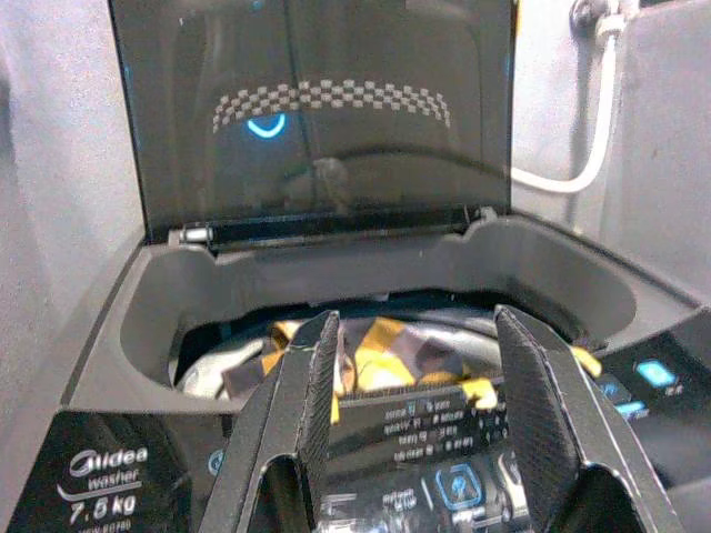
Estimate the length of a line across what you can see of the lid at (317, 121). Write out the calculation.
Physical size ≈ 41.3 cm
Endpoints: (130, 121), (510, 121)
Size in pixels = 510 − 130 = 380 px
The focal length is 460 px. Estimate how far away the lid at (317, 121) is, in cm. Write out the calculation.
Distance = focal length × physical size ÷ size in pixels = 460 × 41.3 ÷ 380 = 50.0 cm
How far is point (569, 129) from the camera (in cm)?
76.2
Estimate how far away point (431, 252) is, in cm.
52.7
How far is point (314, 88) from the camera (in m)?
0.48
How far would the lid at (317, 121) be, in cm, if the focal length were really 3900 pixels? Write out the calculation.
Distance = focal length × physical size ÷ size in pixels = 3900 × 41.3 ÷ 380 = 423.9 cm
